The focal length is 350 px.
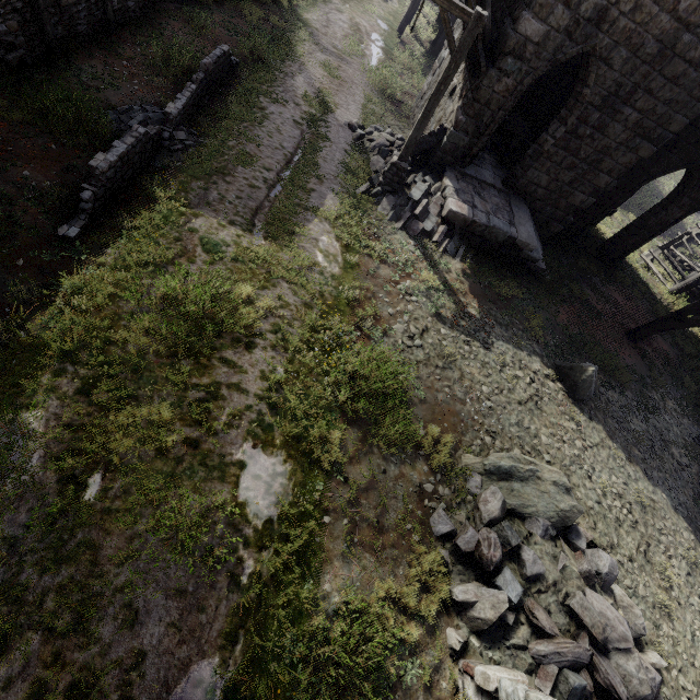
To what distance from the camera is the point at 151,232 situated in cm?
698

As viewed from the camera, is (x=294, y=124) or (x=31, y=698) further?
(x=294, y=124)

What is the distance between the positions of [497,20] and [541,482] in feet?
40.6

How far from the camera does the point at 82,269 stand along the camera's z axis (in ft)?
19.8

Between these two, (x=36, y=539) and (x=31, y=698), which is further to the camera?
(x=36, y=539)

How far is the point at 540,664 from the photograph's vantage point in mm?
5250

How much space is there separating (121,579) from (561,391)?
1039 cm

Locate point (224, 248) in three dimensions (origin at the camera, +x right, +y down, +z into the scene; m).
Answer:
(-2.67, -2.16, 7.46)

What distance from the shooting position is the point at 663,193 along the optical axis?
2700 cm

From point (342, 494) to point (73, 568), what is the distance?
3.52 meters

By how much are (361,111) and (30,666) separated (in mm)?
16457

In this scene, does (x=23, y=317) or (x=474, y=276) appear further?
(x=474, y=276)

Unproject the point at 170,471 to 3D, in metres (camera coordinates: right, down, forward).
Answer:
(-2.51, 1.70, 4.89)

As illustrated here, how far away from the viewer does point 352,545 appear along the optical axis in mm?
5414

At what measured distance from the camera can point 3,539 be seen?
3879 mm

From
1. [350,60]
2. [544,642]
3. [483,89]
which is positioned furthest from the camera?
[350,60]

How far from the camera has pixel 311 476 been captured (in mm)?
5688

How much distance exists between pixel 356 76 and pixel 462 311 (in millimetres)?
12531

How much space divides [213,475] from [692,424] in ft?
50.8

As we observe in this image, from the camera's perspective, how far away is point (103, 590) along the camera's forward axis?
158 inches

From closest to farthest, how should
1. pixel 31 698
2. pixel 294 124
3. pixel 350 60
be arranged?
pixel 31 698, pixel 294 124, pixel 350 60

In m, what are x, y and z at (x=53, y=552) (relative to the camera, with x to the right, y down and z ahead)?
(-3.39, 2.32, 4.00)

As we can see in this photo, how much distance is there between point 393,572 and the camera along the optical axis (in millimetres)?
5430
